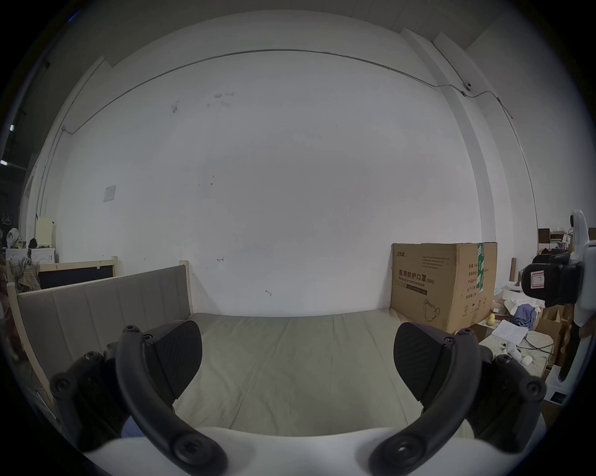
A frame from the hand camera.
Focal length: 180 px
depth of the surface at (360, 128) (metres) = 1.25
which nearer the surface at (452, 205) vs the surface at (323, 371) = surface at (323, 371)
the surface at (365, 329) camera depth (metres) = 0.89
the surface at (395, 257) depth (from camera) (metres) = 1.20
